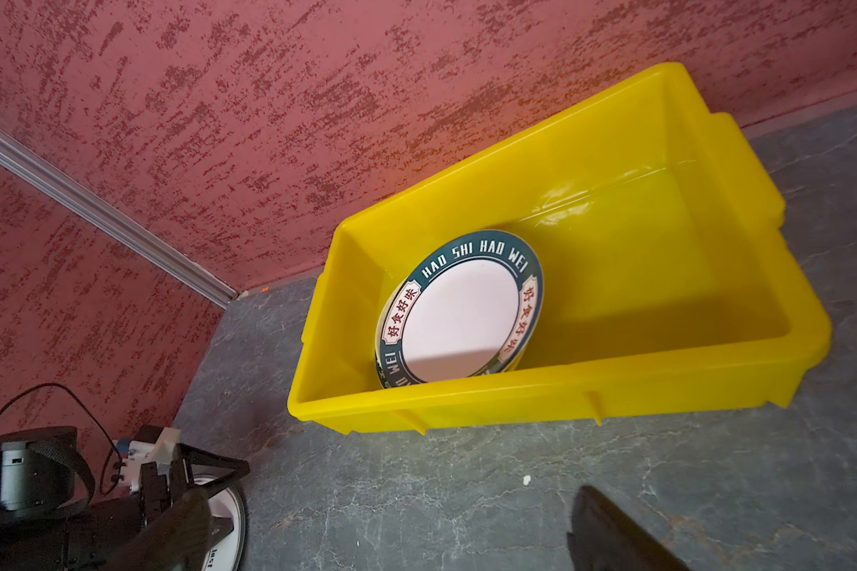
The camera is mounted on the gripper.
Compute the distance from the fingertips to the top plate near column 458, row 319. 10.9 inches
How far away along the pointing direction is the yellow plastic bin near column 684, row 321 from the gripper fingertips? 7.2 inches
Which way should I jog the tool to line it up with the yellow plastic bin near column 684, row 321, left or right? right
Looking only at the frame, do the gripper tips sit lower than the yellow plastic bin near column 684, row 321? yes
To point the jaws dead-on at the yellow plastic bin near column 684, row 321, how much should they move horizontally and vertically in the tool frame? 8.8 inches to the right, then 1.8 inches down
